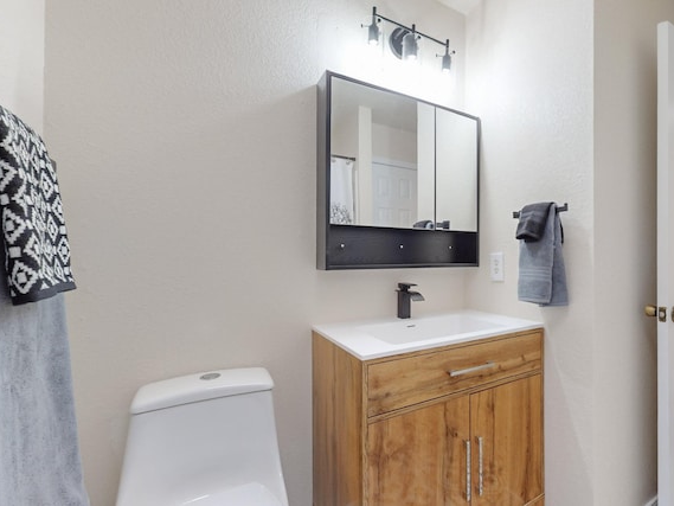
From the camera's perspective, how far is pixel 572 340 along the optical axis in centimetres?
126

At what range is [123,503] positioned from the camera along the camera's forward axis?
0.94m

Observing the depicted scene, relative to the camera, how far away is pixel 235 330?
4.10ft

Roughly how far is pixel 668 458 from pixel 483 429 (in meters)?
0.79

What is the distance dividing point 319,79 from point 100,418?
150 centimetres

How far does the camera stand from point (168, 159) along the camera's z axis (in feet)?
3.82

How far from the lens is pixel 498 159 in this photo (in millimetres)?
1593

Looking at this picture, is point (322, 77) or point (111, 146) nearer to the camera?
point (111, 146)

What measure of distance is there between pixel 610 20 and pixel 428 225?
1.07m

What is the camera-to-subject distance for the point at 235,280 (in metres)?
1.25

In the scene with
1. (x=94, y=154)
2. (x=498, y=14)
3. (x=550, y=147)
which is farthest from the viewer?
(x=498, y=14)

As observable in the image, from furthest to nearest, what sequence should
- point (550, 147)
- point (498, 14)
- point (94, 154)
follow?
1. point (498, 14)
2. point (550, 147)
3. point (94, 154)

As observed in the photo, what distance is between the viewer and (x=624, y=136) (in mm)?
1311

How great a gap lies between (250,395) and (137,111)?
1.04 metres

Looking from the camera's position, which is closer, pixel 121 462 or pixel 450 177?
pixel 121 462

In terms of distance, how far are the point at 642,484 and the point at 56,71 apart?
2754 millimetres

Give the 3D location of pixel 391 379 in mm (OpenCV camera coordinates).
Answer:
(173, 398, 1008)

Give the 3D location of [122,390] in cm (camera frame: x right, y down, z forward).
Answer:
(-72, 46, 110)

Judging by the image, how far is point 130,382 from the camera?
1112 millimetres

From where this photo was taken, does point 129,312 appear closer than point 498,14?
Yes

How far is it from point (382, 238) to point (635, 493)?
1.55m

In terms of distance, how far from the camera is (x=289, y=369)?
4.36 ft

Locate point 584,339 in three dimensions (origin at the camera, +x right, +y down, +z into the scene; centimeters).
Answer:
(96, 34, 122)
